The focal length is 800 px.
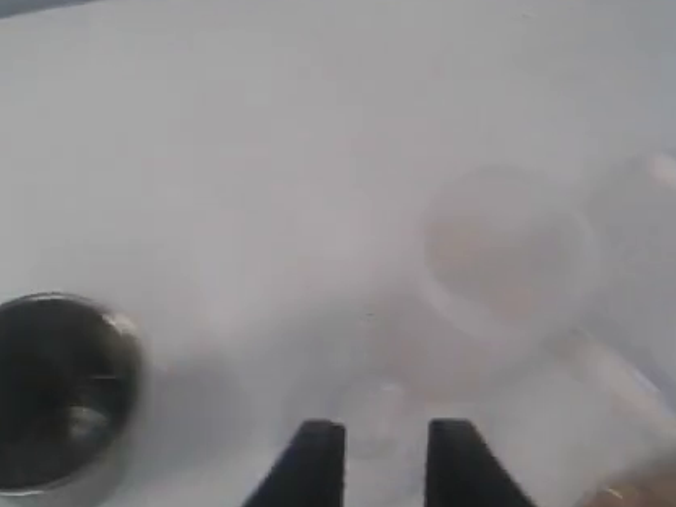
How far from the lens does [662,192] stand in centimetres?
61.3

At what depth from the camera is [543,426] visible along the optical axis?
0.506 metres

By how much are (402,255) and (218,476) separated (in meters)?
0.191

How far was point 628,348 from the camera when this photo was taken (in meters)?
0.540

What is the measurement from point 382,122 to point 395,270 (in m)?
0.127

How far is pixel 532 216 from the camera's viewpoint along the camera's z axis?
583 mm

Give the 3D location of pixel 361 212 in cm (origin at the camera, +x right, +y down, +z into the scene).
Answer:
(1.7, -2.9, 56.4)

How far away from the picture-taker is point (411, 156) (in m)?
0.594

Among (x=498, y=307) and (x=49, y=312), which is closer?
(x=49, y=312)

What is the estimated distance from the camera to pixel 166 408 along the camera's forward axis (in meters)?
0.477

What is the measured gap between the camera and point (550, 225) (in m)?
0.582

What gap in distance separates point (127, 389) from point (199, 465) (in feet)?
0.301

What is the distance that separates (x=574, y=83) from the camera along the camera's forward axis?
2.158 ft

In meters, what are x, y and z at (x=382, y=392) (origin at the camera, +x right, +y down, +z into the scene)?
(0.028, 0.087, 0.502)

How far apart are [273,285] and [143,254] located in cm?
8.6

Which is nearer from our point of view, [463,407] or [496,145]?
[463,407]

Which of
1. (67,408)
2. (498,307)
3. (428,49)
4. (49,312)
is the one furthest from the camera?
(428,49)

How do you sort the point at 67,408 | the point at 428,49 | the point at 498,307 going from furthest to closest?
the point at 428,49
the point at 498,307
the point at 67,408

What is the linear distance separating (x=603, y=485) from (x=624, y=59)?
37.2 cm

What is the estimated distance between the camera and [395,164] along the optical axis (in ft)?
1.931

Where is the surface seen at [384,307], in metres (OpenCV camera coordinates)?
(0.031, 0.036, 0.530)

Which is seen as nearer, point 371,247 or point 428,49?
point 371,247

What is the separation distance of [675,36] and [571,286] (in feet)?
0.968
